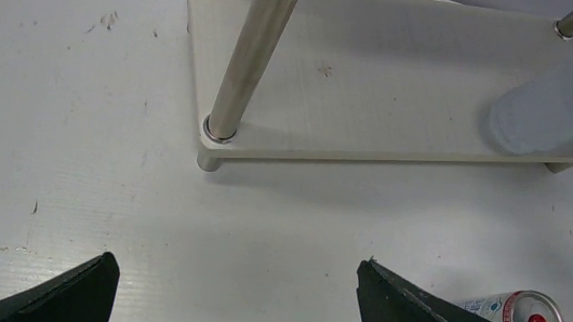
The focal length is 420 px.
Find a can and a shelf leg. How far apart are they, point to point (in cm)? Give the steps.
Can: pixel (519, 318), depth ≈ 31.0 cm
Shelf leg: pixel (248, 53), depth ≈ 26.2 cm
Offset across the image ≈ 26.7 cm
Depth offset = 31.0 − 26.2 = 4.8 cm
Straight-line distance = √(offset across the image² + depth offset²) = √(26.7² + 4.8²) = 27.1 cm
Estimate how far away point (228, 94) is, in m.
0.302
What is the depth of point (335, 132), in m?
0.396
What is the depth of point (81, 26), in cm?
42.9
